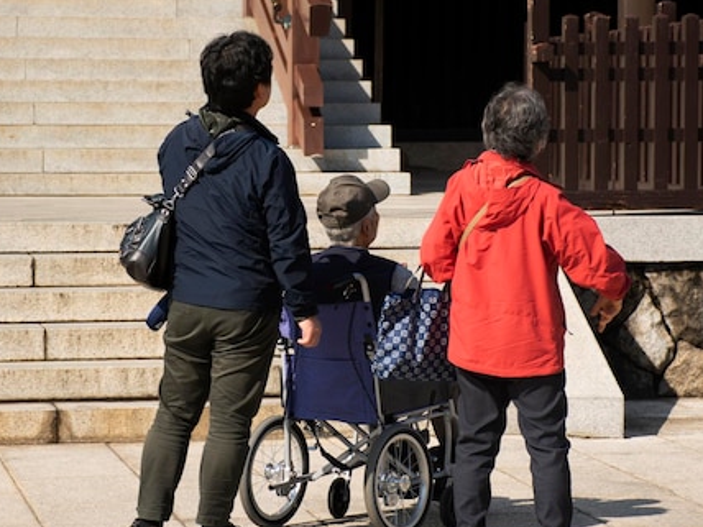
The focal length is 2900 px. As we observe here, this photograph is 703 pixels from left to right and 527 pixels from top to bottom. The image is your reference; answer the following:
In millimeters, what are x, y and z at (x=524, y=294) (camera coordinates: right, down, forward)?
(533, 96, 8923)

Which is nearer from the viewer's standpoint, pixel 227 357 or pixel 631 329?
pixel 227 357

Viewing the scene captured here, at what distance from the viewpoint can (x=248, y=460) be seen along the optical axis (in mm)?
9860

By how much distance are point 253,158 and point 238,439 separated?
891 millimetres

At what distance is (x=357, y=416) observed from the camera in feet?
32.2

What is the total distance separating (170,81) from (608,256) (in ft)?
38.9

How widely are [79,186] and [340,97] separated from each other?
10.3 ft

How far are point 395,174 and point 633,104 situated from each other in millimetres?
4568

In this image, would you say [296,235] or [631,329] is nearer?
[296,235]

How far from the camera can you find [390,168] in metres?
20.1

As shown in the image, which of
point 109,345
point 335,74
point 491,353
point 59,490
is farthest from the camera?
point 335,74

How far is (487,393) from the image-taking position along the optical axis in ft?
29.8

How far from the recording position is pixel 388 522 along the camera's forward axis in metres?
9.77

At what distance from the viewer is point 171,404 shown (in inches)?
365

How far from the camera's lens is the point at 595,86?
15280mm

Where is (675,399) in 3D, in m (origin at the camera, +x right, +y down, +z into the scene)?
(1.70, 0.71, 15.23)

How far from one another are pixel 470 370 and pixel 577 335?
4.99 metres

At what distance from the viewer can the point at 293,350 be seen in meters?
9.85

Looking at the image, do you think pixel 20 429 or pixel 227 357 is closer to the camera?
pixel 227 357

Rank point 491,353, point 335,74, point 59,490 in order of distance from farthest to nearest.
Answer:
point 335,74
point 59,490
point 491,353

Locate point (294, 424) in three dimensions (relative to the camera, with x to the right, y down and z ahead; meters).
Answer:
(-0.20, 0.56, 10.17)

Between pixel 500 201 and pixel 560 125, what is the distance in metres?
6.44

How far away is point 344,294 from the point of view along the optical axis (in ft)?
31.8
